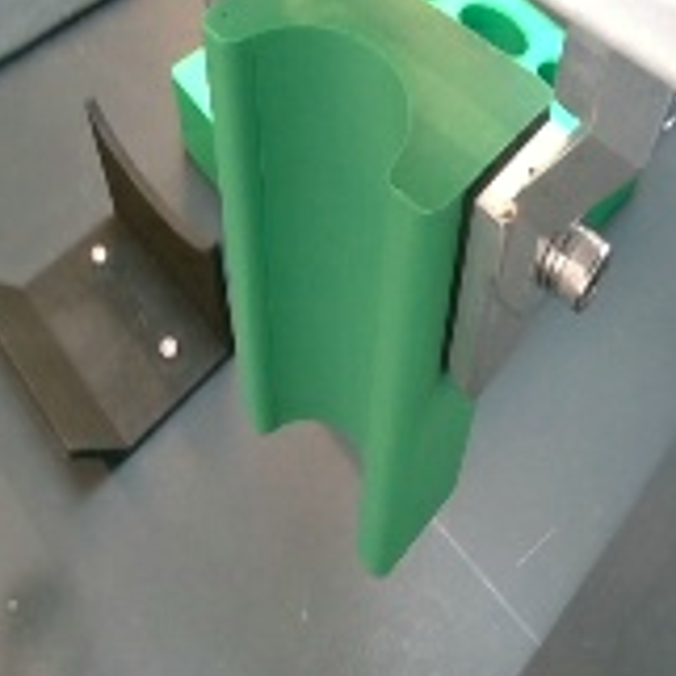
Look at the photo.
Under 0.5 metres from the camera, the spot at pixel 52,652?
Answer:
Yes
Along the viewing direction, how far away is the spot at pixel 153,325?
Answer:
0.393 metres
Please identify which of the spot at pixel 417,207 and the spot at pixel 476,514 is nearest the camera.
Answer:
The spot at pixel 417,207
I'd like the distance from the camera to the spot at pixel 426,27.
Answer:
0.127 metres
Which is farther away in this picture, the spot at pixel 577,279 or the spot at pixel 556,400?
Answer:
The spot at pixel 556,400
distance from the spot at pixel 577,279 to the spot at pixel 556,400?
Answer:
0.293 metres
